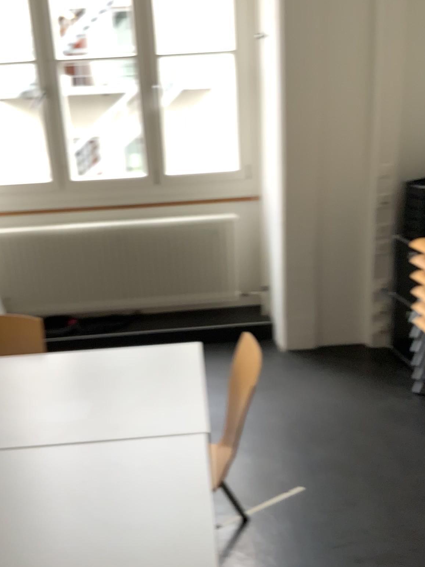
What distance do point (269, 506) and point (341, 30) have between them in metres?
2.49

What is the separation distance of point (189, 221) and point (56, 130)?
3.36 feet

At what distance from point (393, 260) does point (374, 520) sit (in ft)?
6.10

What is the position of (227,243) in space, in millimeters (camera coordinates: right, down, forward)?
(105, -270, 4039)

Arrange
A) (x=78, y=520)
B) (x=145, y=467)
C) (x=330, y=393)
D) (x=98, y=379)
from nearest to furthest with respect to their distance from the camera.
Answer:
(x=78, y=520), (x=145, y=467), (x=98, y=379), (x=330, y=393)

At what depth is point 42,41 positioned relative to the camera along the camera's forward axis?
362cm

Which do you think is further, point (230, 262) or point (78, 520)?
point (230, 262)

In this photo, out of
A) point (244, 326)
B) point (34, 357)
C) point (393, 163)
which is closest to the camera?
point (34, 357)

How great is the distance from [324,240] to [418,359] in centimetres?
92

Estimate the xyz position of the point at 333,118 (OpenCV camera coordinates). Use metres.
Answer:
(0.69, -0.94, 3.42)

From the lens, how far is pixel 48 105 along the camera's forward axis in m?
3.71

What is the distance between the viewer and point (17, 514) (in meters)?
1.31

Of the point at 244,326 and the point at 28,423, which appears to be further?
the point at 244,326

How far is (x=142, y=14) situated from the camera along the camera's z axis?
3657 millimetres

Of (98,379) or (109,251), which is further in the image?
(109,251)

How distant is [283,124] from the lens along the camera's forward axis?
11.1 ft

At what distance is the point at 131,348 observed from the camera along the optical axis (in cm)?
214

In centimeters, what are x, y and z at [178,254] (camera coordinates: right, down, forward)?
(-23, -19, 401)

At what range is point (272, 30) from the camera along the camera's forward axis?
3212mm

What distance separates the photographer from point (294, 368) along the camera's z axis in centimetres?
359

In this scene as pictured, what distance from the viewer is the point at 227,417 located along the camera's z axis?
6.63ft

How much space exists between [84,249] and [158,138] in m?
0.87

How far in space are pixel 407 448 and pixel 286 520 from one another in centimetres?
75
